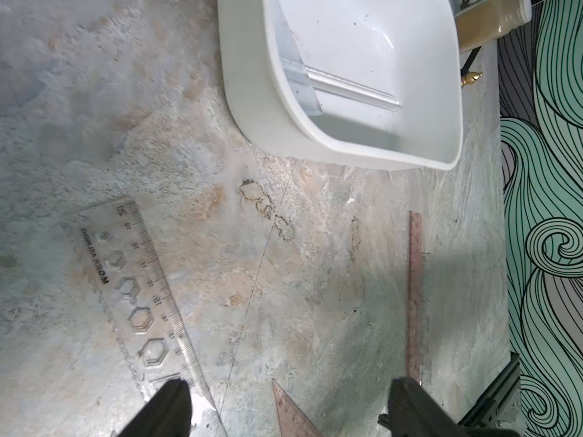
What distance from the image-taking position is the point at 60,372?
0.130 metres

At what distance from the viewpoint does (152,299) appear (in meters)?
0.157

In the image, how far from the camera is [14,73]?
126mm

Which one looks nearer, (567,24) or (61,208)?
(61,208)

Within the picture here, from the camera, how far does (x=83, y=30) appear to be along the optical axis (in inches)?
5.62

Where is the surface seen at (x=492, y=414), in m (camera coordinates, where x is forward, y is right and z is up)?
(0.495, 0.341, -0.312)

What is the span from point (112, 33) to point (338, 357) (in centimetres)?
26.1

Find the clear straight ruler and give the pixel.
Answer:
[143, 295]

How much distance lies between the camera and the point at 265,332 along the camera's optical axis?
204 millimetres

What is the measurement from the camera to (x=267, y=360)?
0.204m

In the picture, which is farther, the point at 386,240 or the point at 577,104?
the point at 577,104

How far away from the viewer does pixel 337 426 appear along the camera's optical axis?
0.819 ft

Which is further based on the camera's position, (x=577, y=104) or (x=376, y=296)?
(x=577, y=104)

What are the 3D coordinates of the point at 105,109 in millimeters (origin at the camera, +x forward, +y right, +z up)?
(147, -92, 50)

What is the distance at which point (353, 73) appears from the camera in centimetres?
28.2

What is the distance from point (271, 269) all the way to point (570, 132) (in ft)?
2.409

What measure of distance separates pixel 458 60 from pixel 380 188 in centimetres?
13.7

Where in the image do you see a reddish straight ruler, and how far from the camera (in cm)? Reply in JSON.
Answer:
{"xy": [415, 295], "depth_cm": 35.0}

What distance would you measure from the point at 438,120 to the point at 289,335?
9.77 inches
